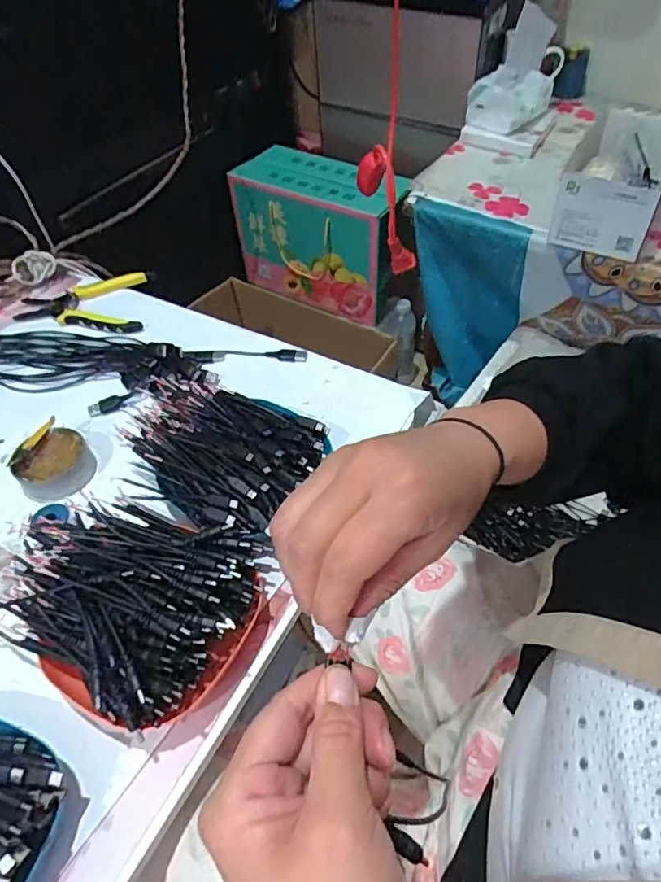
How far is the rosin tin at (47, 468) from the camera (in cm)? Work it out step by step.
Endpoints: (20, 485), (86, 441)
Real span ≈ 7.4 cm
Span in the image = √((86 − 20)² + (485 − 441)²) = 79 px
Focal length ≈ 530 px
Distance from the camera = focal length × real span / span in the image = 530 × 7.4 / 79 = 49.6 cm
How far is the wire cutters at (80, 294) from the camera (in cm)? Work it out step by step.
Endpoints: (15, 314), (143, 325)
Real span ≈ 16.1 cm
Span in the image = √((143 − 15)² + (325 − 314)²) = 128 px
Distance from the camera = focal length × real span / span in the image = 530 × 16.1 / 128 = 66.7 cm
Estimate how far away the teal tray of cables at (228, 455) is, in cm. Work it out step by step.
Endpoints: (134, 418), (309, 476)
Real span ≈ 16.8 cm
Span in the image = √((309 − 134)² + (476 − 418)²) = 184 px
Distance from the camera = focal length × real span / span in the image = 530 × 16.8 / 184 = 48.4 cm
